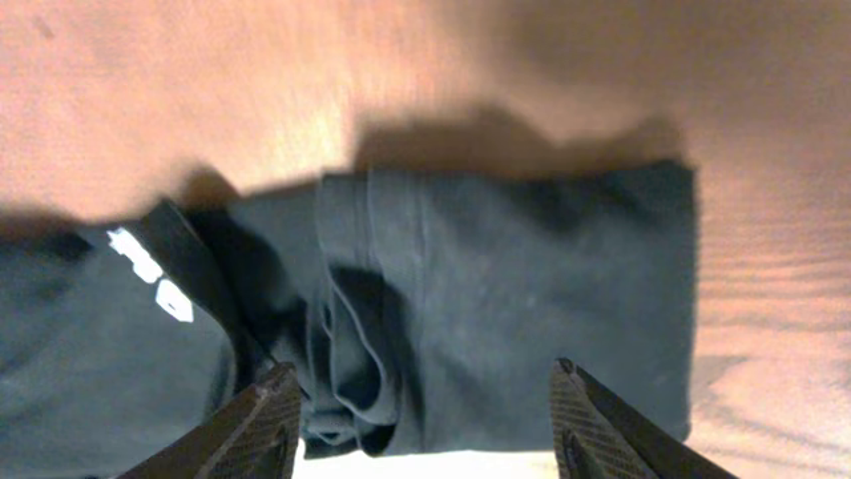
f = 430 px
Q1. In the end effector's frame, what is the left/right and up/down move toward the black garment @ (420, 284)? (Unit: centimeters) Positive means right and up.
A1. (-0.1, -3.0)

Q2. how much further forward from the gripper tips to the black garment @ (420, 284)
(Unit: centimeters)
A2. 9.9

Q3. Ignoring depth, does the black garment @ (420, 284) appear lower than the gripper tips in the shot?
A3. no

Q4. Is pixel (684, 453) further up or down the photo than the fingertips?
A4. down

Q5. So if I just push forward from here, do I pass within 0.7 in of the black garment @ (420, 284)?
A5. no

